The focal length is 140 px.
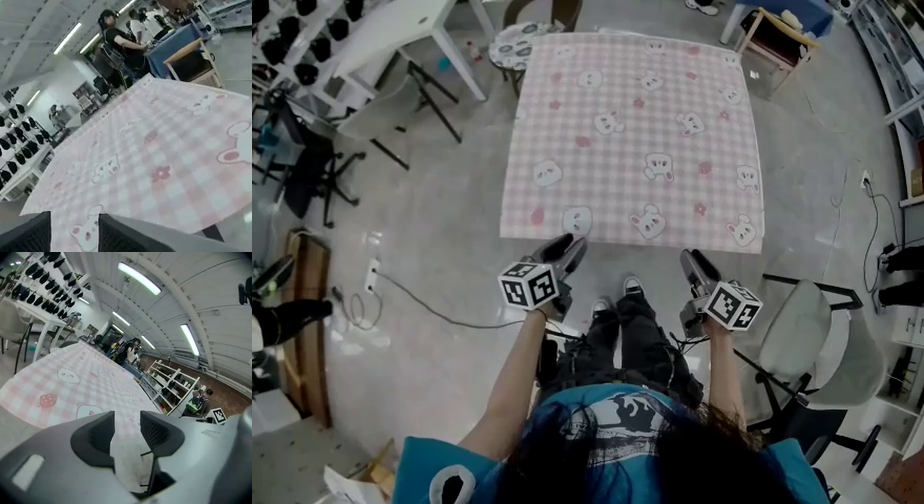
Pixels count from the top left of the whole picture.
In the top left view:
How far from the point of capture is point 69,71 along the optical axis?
4.979m

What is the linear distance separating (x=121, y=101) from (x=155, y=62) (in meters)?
1.026

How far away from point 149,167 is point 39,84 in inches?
221.33

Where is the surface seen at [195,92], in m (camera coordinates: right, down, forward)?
(0.182, -0.087, 0.381)

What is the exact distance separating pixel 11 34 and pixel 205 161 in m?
3.475

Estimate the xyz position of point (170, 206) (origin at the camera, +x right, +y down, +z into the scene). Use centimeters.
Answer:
(6.5, 10.4, 18.2)

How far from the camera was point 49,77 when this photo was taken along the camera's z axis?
4719 mm

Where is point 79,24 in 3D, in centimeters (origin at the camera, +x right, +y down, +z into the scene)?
(-104.7, -279.8, 341.7)

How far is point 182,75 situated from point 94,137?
3.714 feet

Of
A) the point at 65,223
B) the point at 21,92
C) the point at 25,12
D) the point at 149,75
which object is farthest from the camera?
the point at 21,92

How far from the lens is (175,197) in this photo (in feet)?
0.626

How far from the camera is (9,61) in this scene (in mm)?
2651

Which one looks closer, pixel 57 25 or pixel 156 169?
pixel 156 169

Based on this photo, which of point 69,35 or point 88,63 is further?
point 88,63

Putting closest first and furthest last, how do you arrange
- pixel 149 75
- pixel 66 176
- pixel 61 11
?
pixel 66 176 → pixel 149 75 → pixel 61 11

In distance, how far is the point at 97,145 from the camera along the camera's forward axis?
0.509 metres

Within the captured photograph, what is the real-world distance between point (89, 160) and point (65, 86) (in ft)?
17.306

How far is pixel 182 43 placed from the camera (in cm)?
146.4

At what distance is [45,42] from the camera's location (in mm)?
3389

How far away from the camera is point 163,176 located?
9.24 inches

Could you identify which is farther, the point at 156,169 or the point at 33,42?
the point at 33,42

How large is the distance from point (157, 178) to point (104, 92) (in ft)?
19.056

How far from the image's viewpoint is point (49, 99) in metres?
4.856
